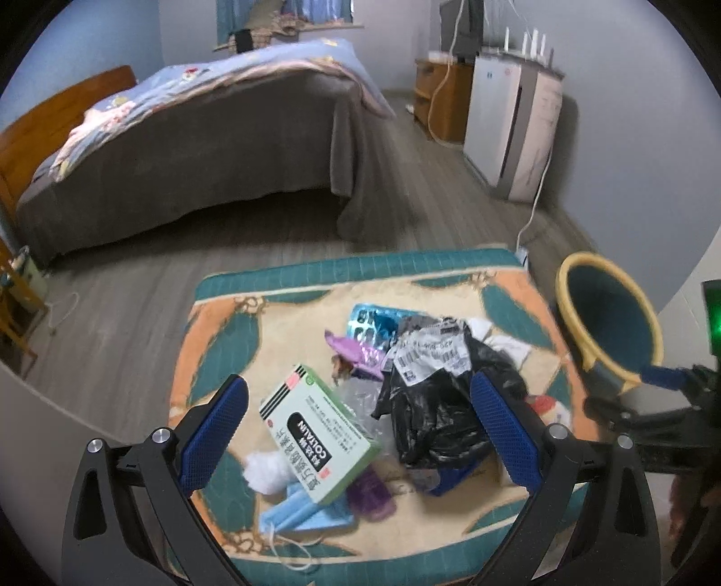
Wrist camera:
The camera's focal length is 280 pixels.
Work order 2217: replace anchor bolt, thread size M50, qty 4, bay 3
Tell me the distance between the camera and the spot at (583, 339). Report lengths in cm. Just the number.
27.8
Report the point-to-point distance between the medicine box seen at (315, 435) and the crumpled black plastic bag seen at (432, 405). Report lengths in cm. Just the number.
9.8
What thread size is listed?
M50
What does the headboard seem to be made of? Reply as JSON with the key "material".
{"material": "wood"}
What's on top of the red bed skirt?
The bed's skirt is grey, not red; a light blue patterned quilt is on top.
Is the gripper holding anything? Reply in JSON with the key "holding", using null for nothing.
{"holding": null}
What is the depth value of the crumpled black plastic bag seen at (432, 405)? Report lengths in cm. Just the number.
19.0
